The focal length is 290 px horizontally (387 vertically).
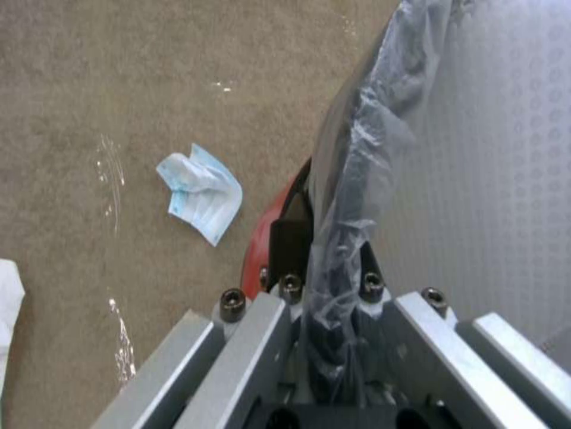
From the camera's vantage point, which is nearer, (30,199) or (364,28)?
(30,199)

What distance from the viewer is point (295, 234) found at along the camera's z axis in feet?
0.378

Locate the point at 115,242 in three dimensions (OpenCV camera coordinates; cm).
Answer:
(-23.5, 2.9, 39.8)

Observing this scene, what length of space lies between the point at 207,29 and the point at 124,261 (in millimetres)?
377

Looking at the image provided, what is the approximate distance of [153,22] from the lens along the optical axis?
53.7 cm

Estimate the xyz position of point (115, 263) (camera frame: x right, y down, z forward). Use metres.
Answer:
(-0.230, 0.049, 0.391)

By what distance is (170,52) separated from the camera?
1.736ft

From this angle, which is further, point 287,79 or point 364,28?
point 364,28

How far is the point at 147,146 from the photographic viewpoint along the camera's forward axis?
458mm

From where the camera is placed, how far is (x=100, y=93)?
459mm

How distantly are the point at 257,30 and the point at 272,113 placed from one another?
0.535 ft

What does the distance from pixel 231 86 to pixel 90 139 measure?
0.244 metres

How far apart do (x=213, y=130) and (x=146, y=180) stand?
0.131 meters

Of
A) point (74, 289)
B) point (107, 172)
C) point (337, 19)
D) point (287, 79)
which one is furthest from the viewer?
point (337, 19)

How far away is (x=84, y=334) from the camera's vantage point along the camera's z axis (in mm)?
354

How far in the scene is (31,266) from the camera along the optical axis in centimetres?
35.7

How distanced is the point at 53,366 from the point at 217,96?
383 mm

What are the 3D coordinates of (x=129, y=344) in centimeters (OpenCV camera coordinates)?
(-19.9, 12.4, 36.8)

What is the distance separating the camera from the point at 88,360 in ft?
1.141

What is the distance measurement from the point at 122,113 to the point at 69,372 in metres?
0.287

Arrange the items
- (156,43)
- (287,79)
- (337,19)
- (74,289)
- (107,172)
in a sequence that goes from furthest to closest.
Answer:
(337,19) → (287,79) → (156,43) → (107,172) → (74,289)

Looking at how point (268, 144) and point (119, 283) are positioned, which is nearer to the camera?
point (119, 283)

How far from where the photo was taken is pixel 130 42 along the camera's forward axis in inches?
19.93
